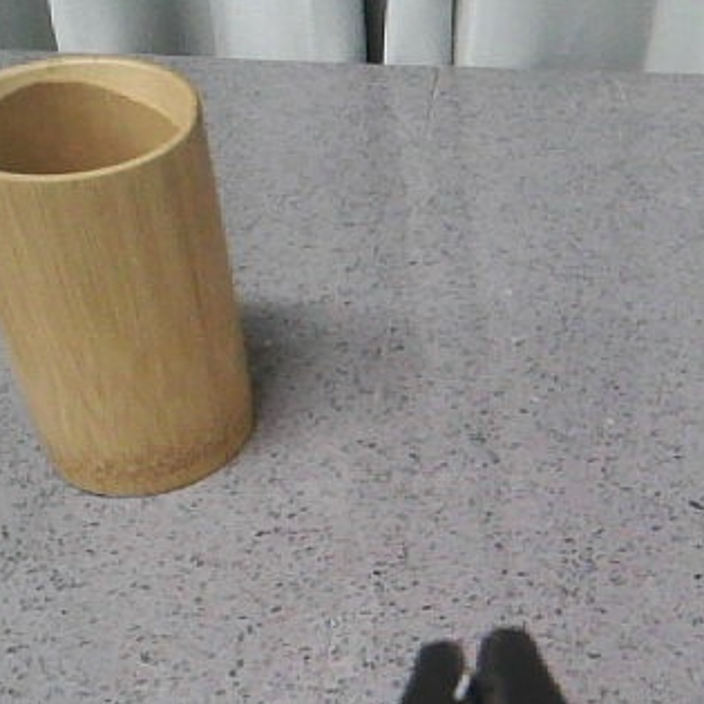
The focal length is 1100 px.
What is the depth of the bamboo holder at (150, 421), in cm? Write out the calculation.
True span ≈ 14.7 cm
Opposite edges: (41, 60), (197, 480)
Apparent span = √((197 - 41)² + (480 - 60)²) = 448 px
Distance from the camera = focal length · true span / apparent span = 1100 · 14.7 / 448 = 36.1 cm
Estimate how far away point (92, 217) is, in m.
0.310
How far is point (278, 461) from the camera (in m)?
0.406
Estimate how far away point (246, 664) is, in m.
0.340
